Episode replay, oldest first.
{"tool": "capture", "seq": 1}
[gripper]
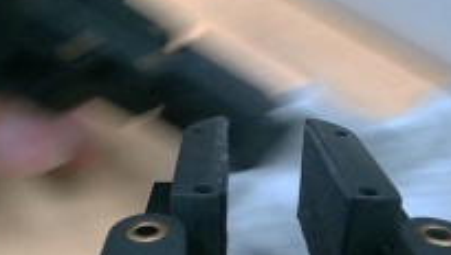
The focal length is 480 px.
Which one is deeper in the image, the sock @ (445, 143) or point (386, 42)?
Point (386, 42)
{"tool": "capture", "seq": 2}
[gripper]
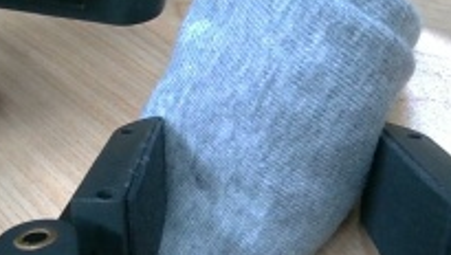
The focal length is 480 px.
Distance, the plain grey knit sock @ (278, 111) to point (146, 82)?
3 inches
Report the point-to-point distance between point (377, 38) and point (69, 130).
4 inches
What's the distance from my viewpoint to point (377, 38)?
3 inches
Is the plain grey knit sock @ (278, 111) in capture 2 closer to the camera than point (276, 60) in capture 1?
Yep
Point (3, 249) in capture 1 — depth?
6 inches
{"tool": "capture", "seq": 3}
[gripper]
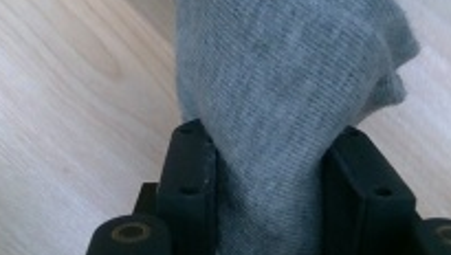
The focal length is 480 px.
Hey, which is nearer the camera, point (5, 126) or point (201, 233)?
Point (201, 233)
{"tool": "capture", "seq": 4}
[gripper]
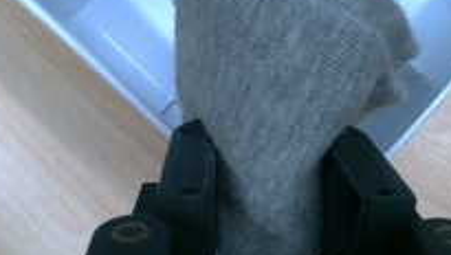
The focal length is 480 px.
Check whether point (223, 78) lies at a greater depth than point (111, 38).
Nope
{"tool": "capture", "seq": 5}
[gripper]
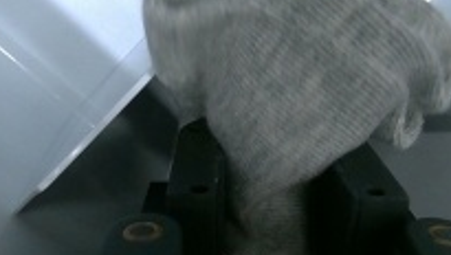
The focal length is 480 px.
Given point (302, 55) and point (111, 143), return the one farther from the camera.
Point (111, 143)
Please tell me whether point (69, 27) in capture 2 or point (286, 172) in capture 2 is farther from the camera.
Point (69, 27) in capture 2
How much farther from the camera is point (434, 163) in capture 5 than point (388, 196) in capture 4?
1 inch
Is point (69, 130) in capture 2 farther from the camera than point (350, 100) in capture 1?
Nope
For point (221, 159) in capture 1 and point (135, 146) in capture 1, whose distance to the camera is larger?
Point (135, 146) in capture 1
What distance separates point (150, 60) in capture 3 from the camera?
7 inches
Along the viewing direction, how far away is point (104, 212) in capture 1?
6 inches
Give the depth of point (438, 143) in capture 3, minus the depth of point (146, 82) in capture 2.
2 inches
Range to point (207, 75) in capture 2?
3 inches
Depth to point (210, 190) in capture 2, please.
3 inches
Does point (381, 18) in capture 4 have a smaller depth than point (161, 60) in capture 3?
Yep
